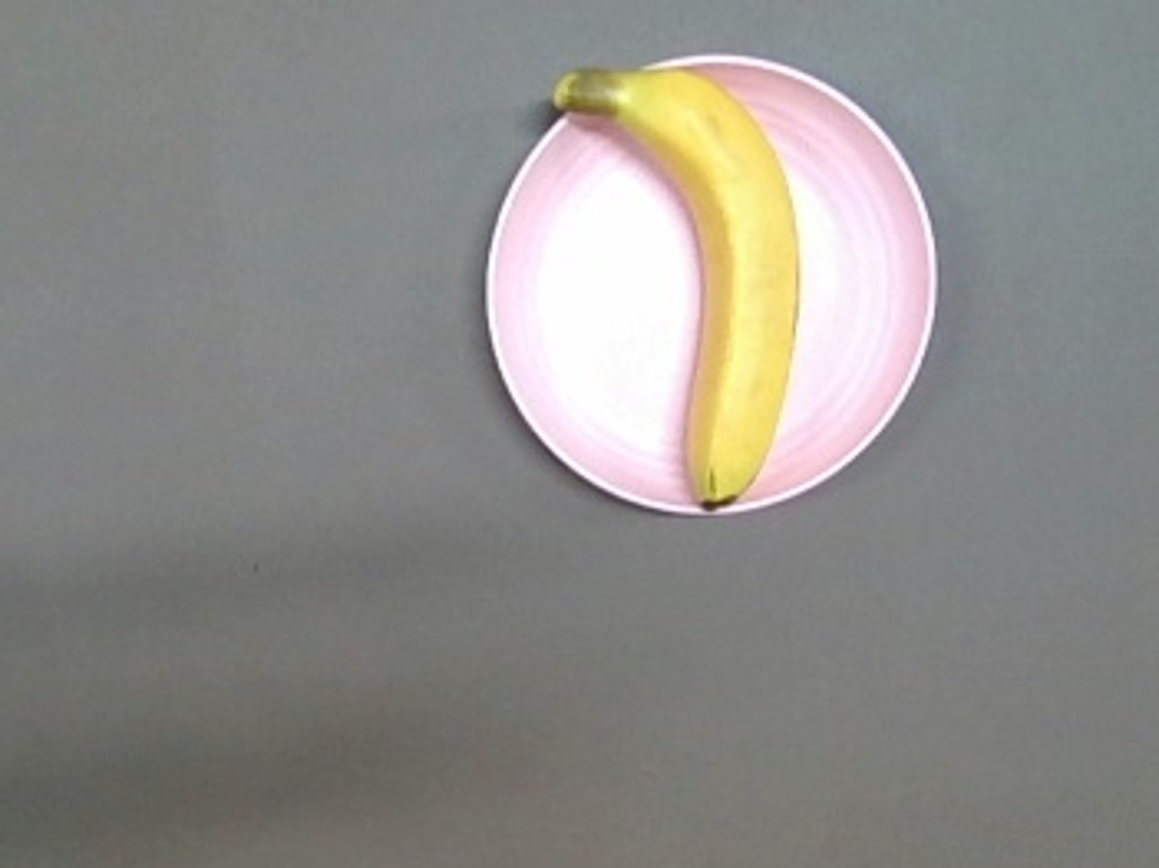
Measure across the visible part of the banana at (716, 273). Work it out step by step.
True span ≈ 16.1 cm
Edges: (644, 70), (774, 434)
Span in pixels = √((774 - 644)² + (434 - 70)²) = 387 px
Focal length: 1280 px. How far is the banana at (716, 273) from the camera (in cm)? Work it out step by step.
Depth = focal length × true span / span in pixels = 1280 × 16.1 / 387 = 53.3 cm
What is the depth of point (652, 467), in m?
0.589
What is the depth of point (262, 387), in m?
0.598
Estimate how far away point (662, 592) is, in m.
0.613
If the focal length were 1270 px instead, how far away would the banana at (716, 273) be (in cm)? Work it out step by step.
Depth = focal length × true span / span in pixels = 1270 × 16.1 / 387 = 52.8 cm
